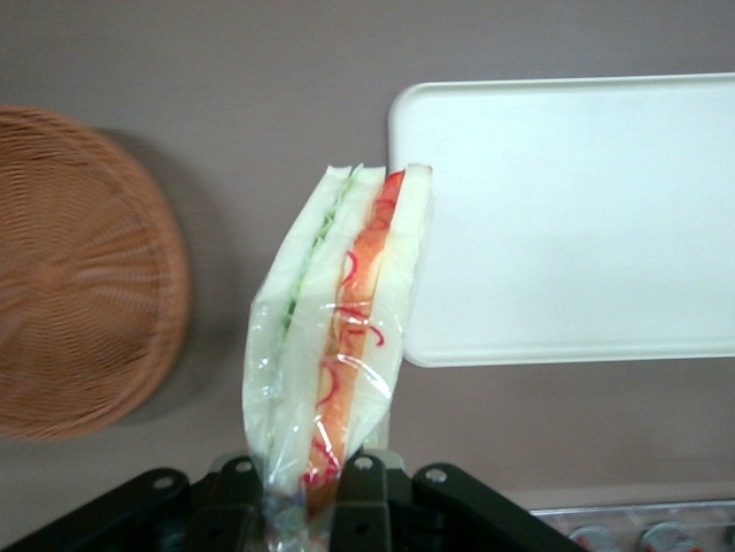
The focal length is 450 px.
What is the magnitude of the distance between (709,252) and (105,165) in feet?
1.821

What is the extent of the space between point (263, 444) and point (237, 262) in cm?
33.1

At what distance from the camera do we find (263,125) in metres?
0.415

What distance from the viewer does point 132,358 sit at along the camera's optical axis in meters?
0.432

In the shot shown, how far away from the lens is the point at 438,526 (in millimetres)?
103

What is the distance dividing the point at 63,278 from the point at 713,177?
62.5 cm

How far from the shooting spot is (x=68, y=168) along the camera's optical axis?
406 millimetres

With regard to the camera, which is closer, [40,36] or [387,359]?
[387,359]

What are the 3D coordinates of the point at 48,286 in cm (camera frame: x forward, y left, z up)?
(42.5, 30.9, -0.5)

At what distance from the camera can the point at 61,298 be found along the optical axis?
426mm

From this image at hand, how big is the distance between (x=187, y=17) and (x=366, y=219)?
360mm

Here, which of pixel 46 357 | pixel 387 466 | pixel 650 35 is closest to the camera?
pixel 387 466

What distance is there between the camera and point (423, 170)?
0.184 m

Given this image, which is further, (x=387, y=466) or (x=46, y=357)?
(x=46, y=357)

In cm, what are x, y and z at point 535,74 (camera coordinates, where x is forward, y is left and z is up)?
(40.8, -15.2, 19.1)

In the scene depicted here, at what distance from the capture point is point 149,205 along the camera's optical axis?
36.8 cm

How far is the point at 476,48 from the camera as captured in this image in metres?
0.405

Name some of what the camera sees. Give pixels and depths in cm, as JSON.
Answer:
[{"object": "cream tray", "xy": [574, 220], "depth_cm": 42.5}, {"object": "round reddish-brown wicker basket", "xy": [82, 270], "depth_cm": 42.1}, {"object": "sandwich", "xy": [340, 312], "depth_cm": 13.5}]
